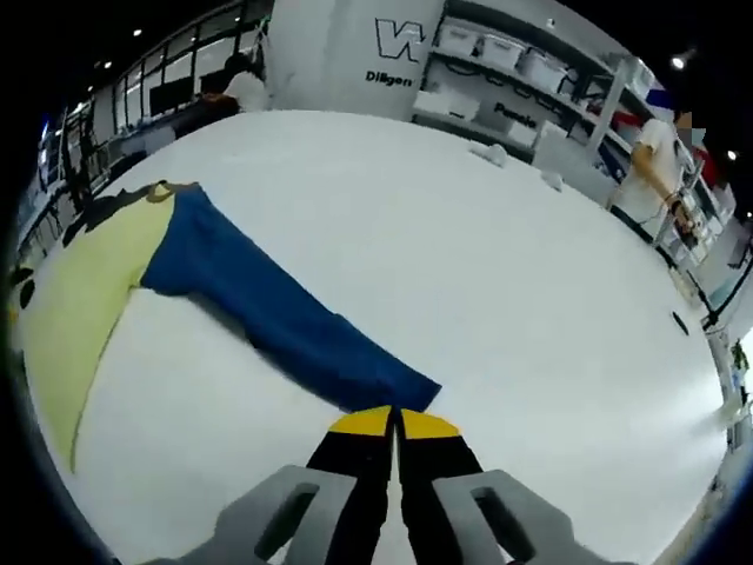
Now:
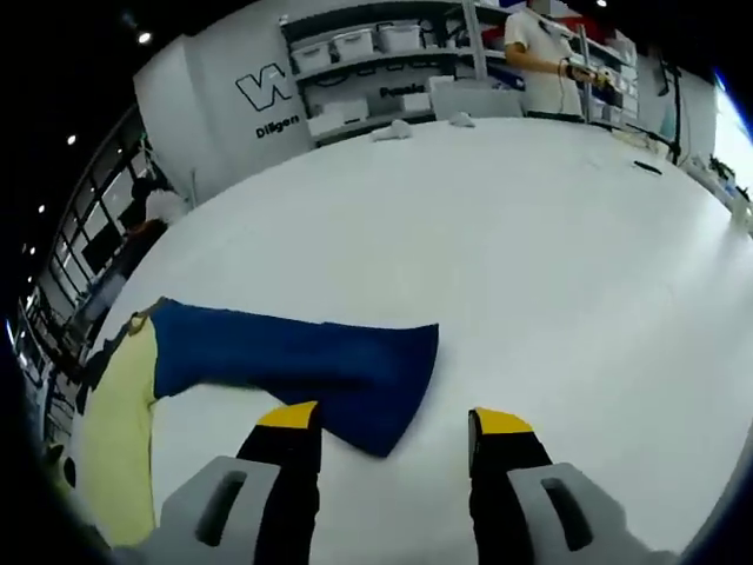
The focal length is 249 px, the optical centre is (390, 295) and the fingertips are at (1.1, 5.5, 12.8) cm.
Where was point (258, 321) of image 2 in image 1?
[277, 275]
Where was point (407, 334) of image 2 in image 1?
[411, 375]
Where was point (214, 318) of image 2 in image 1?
[237, 243]
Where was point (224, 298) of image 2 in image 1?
[252, 223]
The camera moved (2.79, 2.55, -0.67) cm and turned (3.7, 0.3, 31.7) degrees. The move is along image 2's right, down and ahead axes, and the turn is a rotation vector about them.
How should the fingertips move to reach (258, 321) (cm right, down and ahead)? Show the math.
Match in image 1: (277, 275)
Lens distortion: small
Corrected for the turn = (277, 275) rotated by (-3.7, -0.3, -31.7) degrees = (286, 353)
Shift in y = 353 - 321 = 32 px
Pixels from centre = 353 - 295 = 58 px
Depth = (focal length * move down - pixels from centre * move ahead) / shift = (249 * 2.55 - 58 * (-0.67)) / 32 = (634.95 - (-38.86)) / 32 = 673.81 / 32 = 21.1 cm
Right of the camera: about -12.5 cm
Down from the camera: about 2.5 cm
From the fingertips = (right, down, depth) - fingertips = (-12.5, 2.5, 21.1) - (1.1, 5.5, 12.8) = (-13.6, -3.0, 8.3) cm
Between the fingers? no
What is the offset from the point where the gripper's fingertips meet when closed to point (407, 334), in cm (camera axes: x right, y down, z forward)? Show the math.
Match in image 1: (411, 375)
Lens distortion: small
Corrected for the turn = (411, 375) rotated by (-3.7, -0.3, -31.7) degrees = (454, 369)
Shift in x = 454 - 407 = 47 px
Pixels from centre = 454 - 390 = 64 px
Depth = (focal length * move right - pixels from centre * move ahead) / shift = (249 * 2.79 - 64 * (-0.67)) / 47 = (694.71 - (-42.88)) / 47 = 737.59 / 47 = 15.7 cm
Right of the camera = (x - centre x) * depth / focal length = (407 - 390) * 15.7 / 249 = 1.1 cm
Down from the camera = (y - centre y) * depth / focal length = (334 - 295) * 15.7 / 249 = 2.5 cm
From the fingertips = (right, down, depth) - fingertips = (1.1, 2.5, 15.7) - (1.1, 5.5, 12.8) = (0.0, -3.0, 2.9) cm
Between the fingers? no
